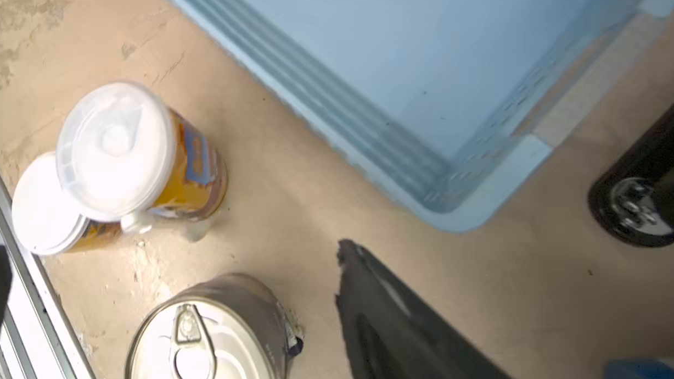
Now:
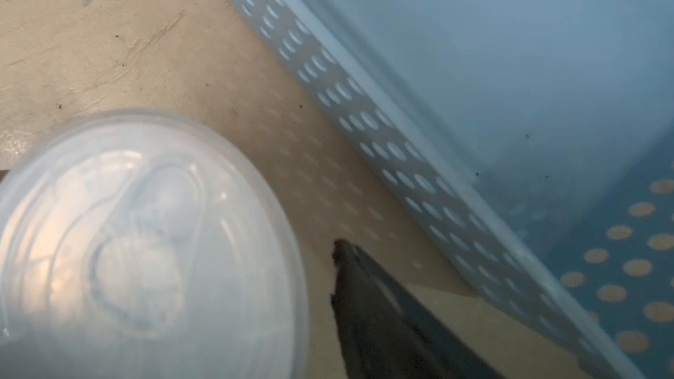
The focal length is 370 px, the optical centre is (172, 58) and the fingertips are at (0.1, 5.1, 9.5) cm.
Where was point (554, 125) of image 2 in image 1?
[443, 81]
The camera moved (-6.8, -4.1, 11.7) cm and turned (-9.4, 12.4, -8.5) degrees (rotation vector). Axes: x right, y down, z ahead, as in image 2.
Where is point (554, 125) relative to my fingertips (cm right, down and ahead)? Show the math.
Match in image 1: (443, 81)
Lens distortion: small
Corrected for the turn = (443, 81) rotated by (9.4, -12.4, 8.5) degrees = (333, 51)
Disparity in x = 333 - 554 = -221 px
Pixels from centre = 333 - 172 = 161 px
Depth = (focal length * move right - pixels from centre * move ahead) / disparity = (370 * (-6.8) - 161 * 11.7) / (-221) = (-2516 - 1883.7) / (-221) = -4399.7 / (-221) = 19.9 cm
Right of the camera ≈ 20.6 cm
Down from the camera ≈ 3.4 cm
From the fingertips = (right, down, depth) - fingertips = (20.6, 3.4, 19.9) - (0.1, 5.1, 9.5) = (20.5, -1.7, 10.4) cm
Is that point where the fingertips would close? no
